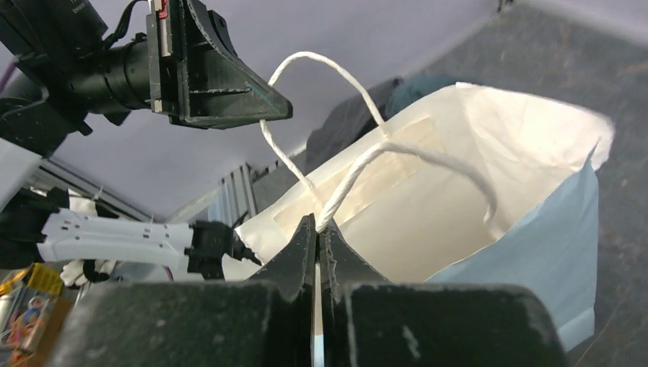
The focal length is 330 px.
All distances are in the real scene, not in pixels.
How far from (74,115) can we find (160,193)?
55.5cm

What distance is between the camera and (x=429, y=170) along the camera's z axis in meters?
0.243

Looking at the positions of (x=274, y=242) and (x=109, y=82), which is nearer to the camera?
(x=274, y=242)

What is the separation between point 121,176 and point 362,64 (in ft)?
2.017

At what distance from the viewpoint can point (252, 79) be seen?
0.850 ft

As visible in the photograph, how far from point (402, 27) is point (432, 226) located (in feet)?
2.012

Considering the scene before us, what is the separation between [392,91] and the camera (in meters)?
0.595

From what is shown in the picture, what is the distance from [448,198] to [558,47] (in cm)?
51.4

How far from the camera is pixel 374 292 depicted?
33mm

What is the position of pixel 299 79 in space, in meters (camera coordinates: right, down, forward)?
(-0.050, -0.233, 0.736)

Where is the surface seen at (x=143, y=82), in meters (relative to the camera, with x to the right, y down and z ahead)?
(-0.149, -0.084, 0.273)

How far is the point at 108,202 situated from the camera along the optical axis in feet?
2.542

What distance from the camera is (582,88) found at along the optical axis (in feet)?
1.660

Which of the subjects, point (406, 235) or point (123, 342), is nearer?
point (123, 342)

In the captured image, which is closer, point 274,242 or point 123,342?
point 123,342

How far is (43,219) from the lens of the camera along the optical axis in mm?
453

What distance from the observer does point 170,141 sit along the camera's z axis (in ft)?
2.433

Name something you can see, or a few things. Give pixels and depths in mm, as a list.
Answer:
- open bag (428, 206): 251 mm
